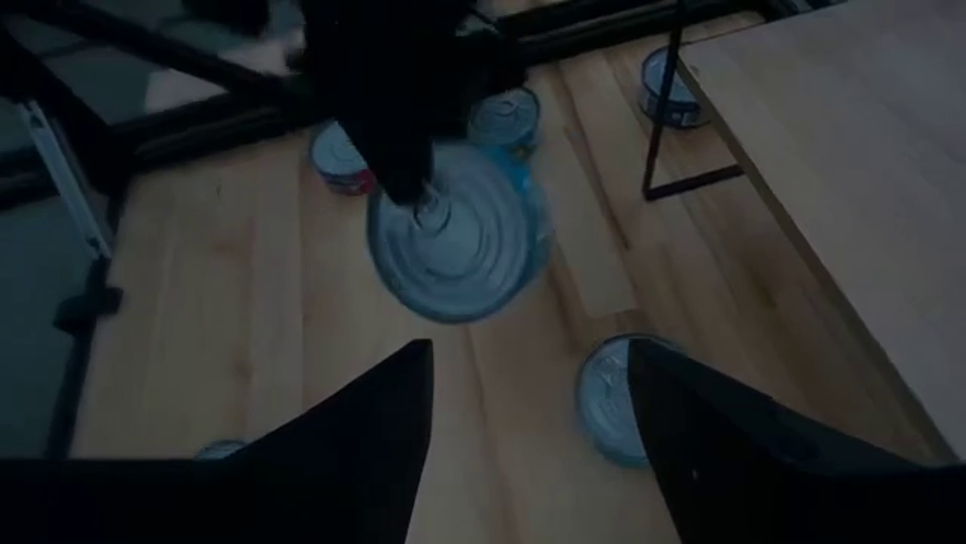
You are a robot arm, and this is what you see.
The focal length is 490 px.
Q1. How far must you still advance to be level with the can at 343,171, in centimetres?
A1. 36.7

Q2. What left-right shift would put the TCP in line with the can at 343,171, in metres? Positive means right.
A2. -0.144

